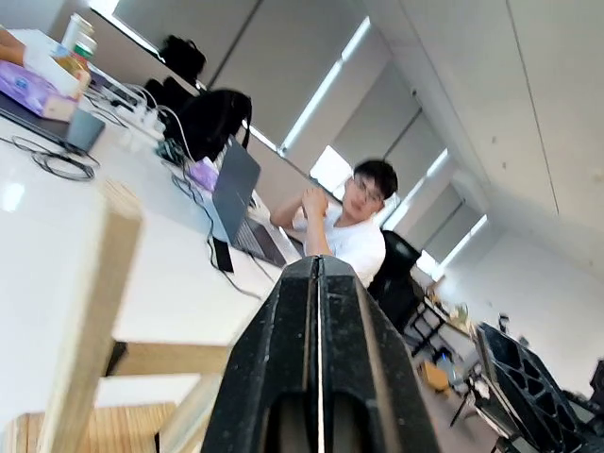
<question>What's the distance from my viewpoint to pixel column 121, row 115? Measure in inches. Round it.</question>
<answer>Depth: 43 inches.</answer>
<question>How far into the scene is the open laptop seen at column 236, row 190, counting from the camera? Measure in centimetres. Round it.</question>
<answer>The depth is 85 centimetres.</answer>
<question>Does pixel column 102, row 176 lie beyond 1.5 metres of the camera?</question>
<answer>No.</answer>
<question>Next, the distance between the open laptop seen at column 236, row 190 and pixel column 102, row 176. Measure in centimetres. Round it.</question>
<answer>It's about 32 centimetres.</answer>
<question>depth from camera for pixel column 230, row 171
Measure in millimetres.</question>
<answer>Close to 907 millimetres.</answer>
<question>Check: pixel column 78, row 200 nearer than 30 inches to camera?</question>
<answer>Yes.</answer>
